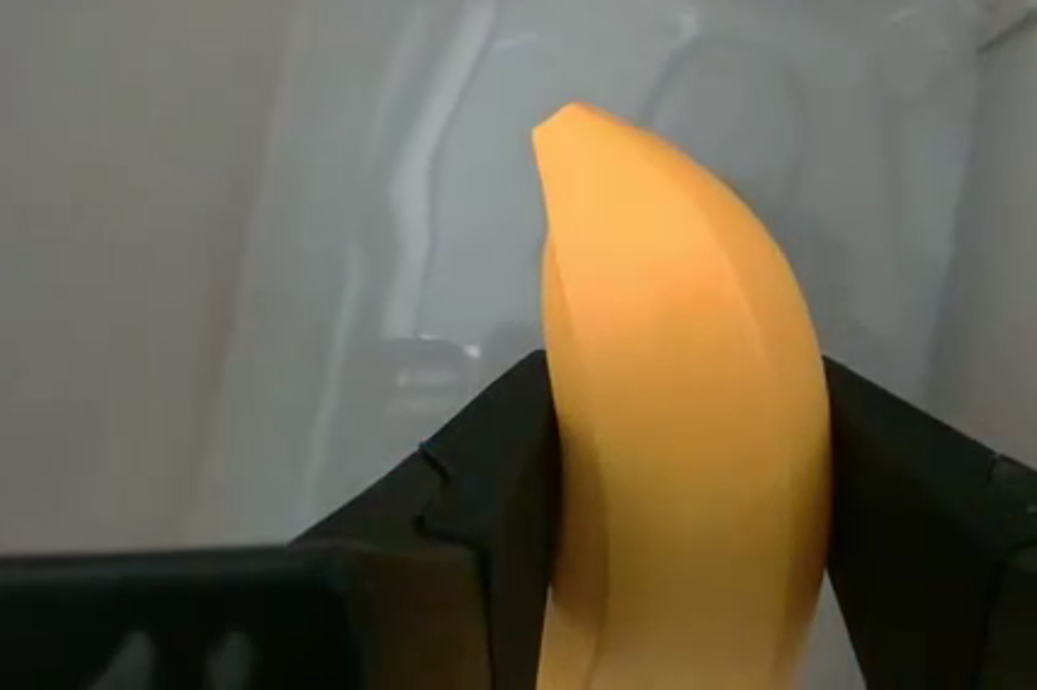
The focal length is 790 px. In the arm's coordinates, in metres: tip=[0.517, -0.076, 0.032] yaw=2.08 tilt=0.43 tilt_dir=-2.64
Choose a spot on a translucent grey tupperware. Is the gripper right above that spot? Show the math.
Translucent grey tupperware: pixel (384, 181)
Going straight down, the gripper lands at: (693, 398)
Error right in the picture ≈ -0.051 m
Error up in the picture ≈ 0.035 m
Picture right, in the arm's axes = (cos(yaw), sin(yaw)) = (cos(2.08), sin(2.08)) = (-0.487, 0.873)
Picture up, in the arm's axes = (-sin(yaw), cos(yaw)) = (-0.873, -0.487)
Move = error right × picture right + error up × picture up = -0.051 × (-0.487, 0.873) + 0.035 × (-0.873, -0.487) = (-0.006, -0.062) m
Target = tip + move = (0.517, -0.076) + (-0.006, -0.062) = (0.511, -0.138) m
Distance to move = √((-0.006)² + (-0.062)²) = 0.062 m
Lined up (within 0.02 m)? 0.062 ≥ 0.02, so no
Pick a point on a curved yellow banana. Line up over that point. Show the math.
Curved yellow banana: pixel (673, 341)
Going straight down, the gripper lands at: (693, 398)
Error right in the picture ≈ -0.004 m
Error up in the picture ≈ 0.009 m
Picture right, in the arm's axes = (cos(yaw), sin(yaw)) = (cos(2.08), sin(2.08)) = (-0.487, 0.873)
Picture up, in the arm's axes = (-sin(yaw), cos(yaw)) = (-0.873, -0.487)
Move = error right × picture right + error up × picture up = -0.004 × (-0.487, 0.873) + 0.009 × (-0.873, -0.487) = (-0.006, -0.008) m
Target = tip + move = (0.517, -0.076) + (-0.006, -0.008) = (0.511, -0.084) m
Distance to move = √((-0.006)² + (-0.008)²) = 0.010 m
Lined up to begin with (within 0.02 m)? 0.010 < 0.02, so yes
